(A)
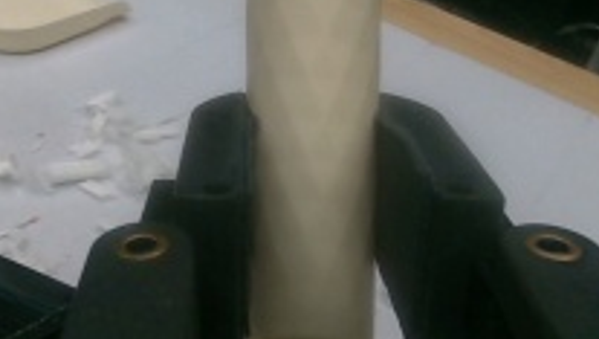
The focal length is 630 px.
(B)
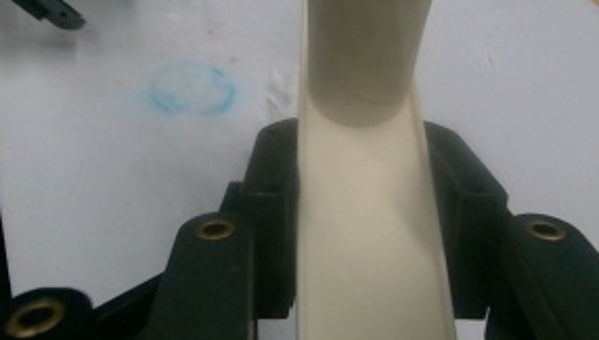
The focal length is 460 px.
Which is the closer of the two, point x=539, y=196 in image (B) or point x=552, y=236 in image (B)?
point x=552, y=236 in image (B)

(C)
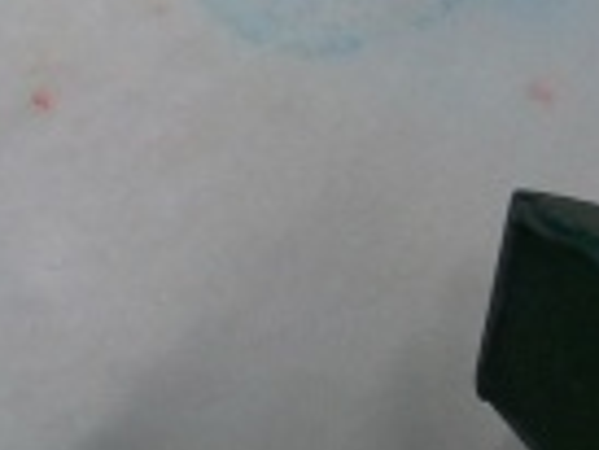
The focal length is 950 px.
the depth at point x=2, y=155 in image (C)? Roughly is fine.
14 cm

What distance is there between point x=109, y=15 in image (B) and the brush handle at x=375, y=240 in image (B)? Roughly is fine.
28 cm

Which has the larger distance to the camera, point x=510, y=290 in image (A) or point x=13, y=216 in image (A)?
point x=13, y=216 in image (A)

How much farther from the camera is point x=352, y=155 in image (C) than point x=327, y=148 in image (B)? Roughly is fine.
4 cm

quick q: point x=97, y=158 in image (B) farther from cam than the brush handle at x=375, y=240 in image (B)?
yes

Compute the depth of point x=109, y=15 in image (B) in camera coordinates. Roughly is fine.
30 cm

